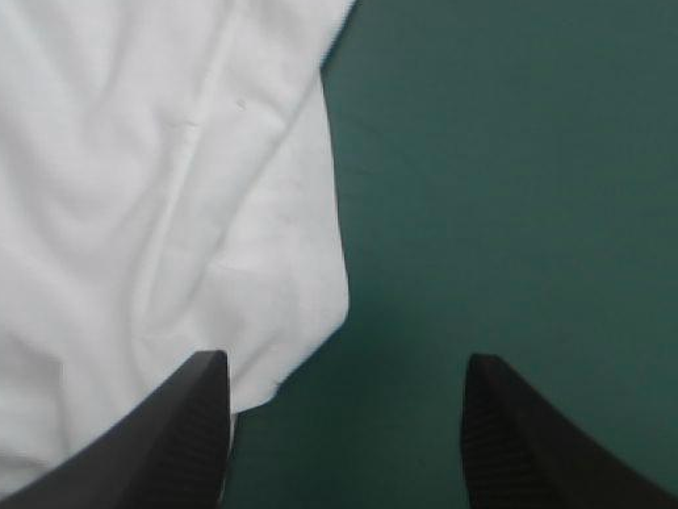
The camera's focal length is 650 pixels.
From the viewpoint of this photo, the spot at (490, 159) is 267 mm away.
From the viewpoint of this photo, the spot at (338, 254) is 261 mm away.
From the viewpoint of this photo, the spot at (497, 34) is 271 mm away.
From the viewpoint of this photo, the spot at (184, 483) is 94 mm away.
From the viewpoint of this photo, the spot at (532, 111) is 269 mm away.
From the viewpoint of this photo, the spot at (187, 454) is 95 mm away.
